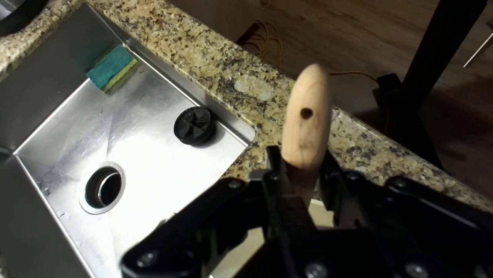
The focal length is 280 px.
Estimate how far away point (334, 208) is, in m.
0.146
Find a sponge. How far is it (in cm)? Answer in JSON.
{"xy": [117, 63], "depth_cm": 68.6}
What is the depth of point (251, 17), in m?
1.404
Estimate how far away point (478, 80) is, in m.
1.154
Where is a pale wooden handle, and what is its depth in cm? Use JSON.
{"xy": [309, 113], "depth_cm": 13.7}
